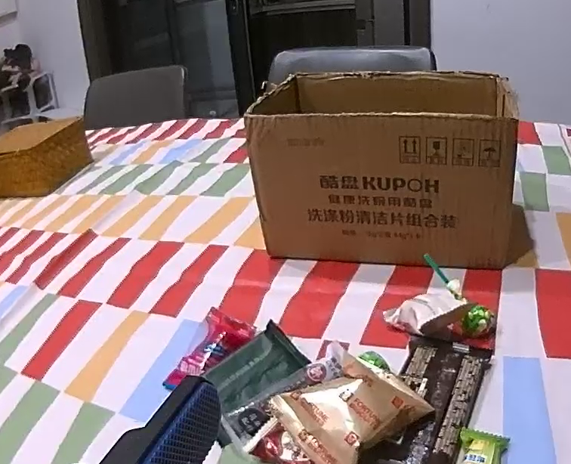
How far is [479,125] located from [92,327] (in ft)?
1.297

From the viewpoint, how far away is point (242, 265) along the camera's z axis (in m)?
0.474

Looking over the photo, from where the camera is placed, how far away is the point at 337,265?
447 mm

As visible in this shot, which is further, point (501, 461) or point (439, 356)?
point (439, 356)

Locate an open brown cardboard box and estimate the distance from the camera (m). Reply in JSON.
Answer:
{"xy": [387, 180], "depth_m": 0.382}

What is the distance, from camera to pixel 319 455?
0.241 meters

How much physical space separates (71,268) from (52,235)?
125 millimetres

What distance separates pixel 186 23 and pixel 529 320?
1900 millimetres

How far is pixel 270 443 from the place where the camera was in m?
0.268

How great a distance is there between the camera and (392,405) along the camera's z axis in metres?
0.245

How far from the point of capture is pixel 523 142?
25.46 inches

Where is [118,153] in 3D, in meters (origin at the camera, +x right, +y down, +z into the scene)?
(-0.343, -0.154, 0.892)

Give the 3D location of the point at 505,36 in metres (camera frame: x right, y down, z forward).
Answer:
(0.674, -0.644, 1.285)

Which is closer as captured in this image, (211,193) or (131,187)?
(211,193)

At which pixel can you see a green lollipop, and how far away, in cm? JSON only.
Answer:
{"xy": [478, 318], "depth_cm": 32.3}

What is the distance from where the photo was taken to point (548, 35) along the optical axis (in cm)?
122.1

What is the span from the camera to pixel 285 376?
12.61 inches

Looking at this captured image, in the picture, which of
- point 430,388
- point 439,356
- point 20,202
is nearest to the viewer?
point 430,388

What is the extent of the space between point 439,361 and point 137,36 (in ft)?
6.888
